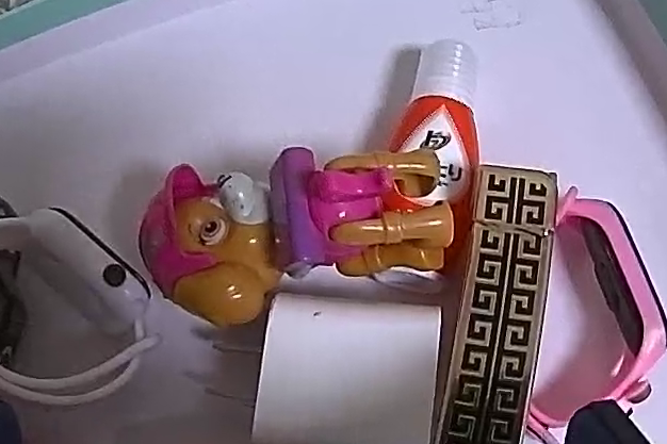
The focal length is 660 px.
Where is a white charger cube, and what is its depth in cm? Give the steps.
Pixel: (345, 379)
Opposite edges: (260, 368), (434, 390)
Size in pixels = √((434 − 260)² + (390 − 368)²) = 175 px
Real size ≈ 4.2 cm
Distance from the camera = focal length × real size / size in pixels = 660 × 4.2 / 175 = 15.8 cm
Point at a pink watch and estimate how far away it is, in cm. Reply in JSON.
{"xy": [615, 300], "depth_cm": 16.2}
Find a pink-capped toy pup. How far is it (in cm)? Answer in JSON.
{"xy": [218, 259], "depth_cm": 16.1}
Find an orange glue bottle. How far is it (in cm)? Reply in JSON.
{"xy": [435, 118], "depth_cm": 18.0}
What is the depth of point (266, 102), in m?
0.214
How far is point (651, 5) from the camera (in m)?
0.186
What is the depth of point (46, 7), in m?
0.213
